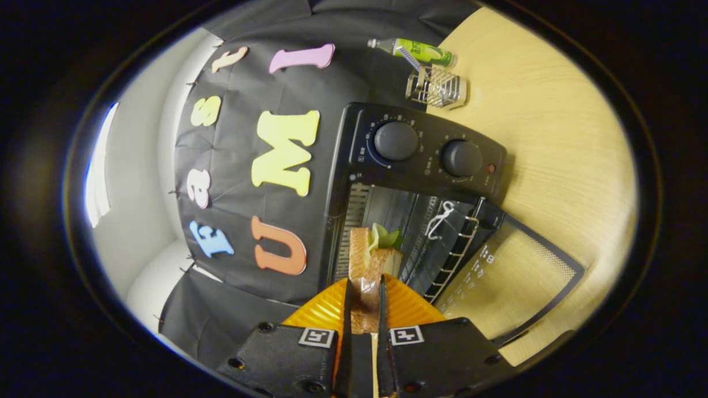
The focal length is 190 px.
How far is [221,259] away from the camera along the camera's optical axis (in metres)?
0.94

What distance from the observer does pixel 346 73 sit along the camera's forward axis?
0.54 m

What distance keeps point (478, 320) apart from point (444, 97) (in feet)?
1.22

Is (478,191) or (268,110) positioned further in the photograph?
(268,110)

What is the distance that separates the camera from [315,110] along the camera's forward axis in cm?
60.9

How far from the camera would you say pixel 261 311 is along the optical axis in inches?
30.12

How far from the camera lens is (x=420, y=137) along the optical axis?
5.13 inches

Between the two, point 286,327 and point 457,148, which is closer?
point 286,327

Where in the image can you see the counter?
[554,143]

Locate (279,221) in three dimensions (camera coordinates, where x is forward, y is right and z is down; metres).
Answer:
(0.768, -0.324, 0.109)

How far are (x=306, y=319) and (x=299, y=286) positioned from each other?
916 millimetres

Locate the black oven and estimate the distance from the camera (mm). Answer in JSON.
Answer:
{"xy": [359, 166], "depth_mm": 140}

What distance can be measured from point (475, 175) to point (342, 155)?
4.46 inches

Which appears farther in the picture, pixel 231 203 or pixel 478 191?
pixel 231 203

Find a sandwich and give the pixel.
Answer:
[368,263]

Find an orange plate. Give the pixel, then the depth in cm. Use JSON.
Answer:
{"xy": [325, 307], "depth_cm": 8.9}

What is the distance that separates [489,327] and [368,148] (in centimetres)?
23.7

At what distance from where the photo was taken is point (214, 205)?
843mm

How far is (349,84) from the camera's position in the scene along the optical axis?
0.55 m

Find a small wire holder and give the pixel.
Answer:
(436, 85)

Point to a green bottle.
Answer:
[422,51]

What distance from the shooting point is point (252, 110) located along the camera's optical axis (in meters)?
0.68

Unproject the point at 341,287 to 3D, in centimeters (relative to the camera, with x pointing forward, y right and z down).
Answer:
(11.7, -0.9, 7.0)
